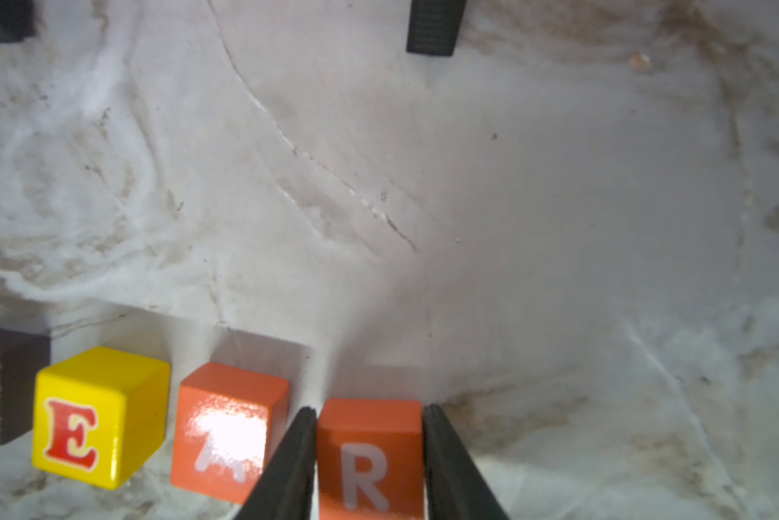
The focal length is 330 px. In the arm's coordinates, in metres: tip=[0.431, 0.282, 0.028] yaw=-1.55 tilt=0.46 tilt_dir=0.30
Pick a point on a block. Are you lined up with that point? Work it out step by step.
Block: pixel (100, 400)
Where the gripper would land: (372, 424)
Offset right in the picture ≈ -0.078 m
Offset up in the picture ≈ 0.007 m
Picture right, in the arm's axes = (cos(yaw), sin(yaw)) = (cos(-1.55), sin(-1.55)) = (0.021, -1.000)
Picture up, in the arm's axes = (-sin(yaw), cos(yaw)) = (1.000, 0.021)
Move = offset right · picture right + offset up · picture up = -0.078 · (0.021, -1.000) + 0.007 · (1.000, 0.021) = (0.005, 0.078) m
Goal = tip + move = (0.431, 0.282) + (0.005, 0.078) = (0.436, 0.360) m
Distance to move = √(0.005² + 0.078²) = 0.078 m
Lined up (within 0.02 m)? 0.078 ≥ 0.02, so no
